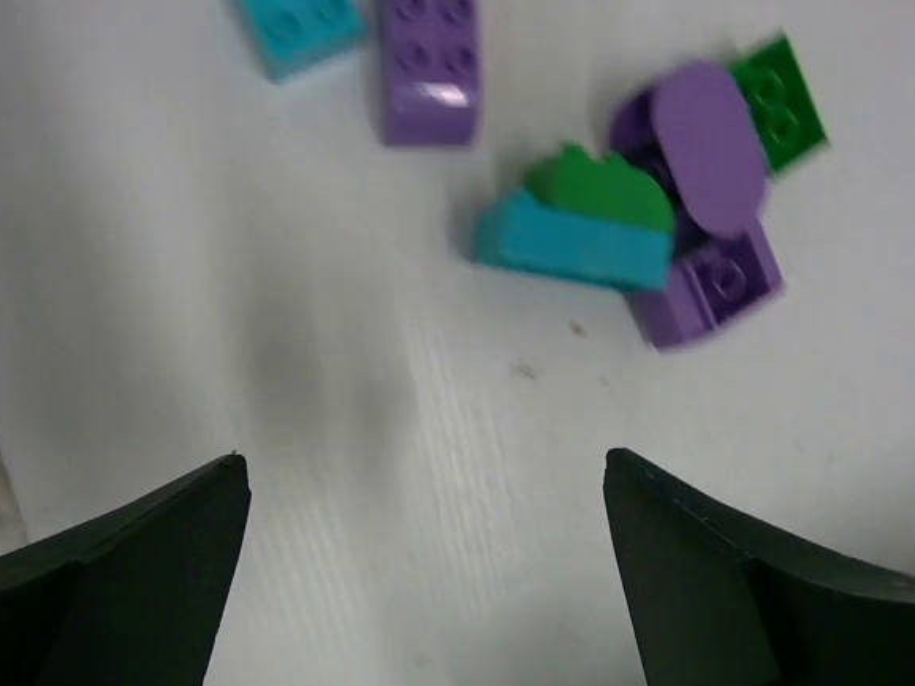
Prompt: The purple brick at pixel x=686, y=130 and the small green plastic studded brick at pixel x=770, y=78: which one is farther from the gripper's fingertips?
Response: The small green plastic studded brick

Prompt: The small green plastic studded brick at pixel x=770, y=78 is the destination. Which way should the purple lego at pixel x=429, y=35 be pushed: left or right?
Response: Right

